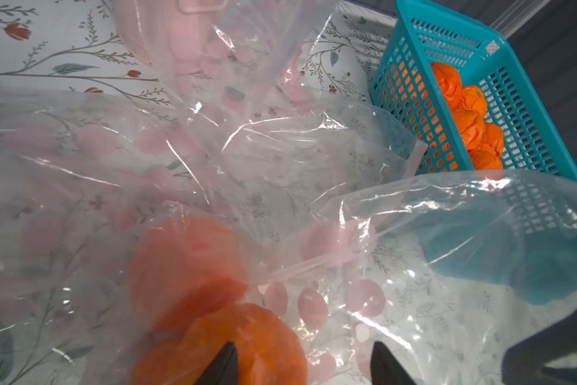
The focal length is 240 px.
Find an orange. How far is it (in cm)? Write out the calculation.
Pixel: (448, 77)
Edges: (442, 63), (458, 103)
Size in the image = √((458 - 442)² + (103 - 63)²) = 43 px
True size ≈ 6.1 cm
Distance = focal length × true size / size in the image = 240 × 6.1 / 43 = 34.0 cm
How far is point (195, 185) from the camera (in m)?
0.228
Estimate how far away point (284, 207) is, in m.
0.258
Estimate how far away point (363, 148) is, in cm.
33.5
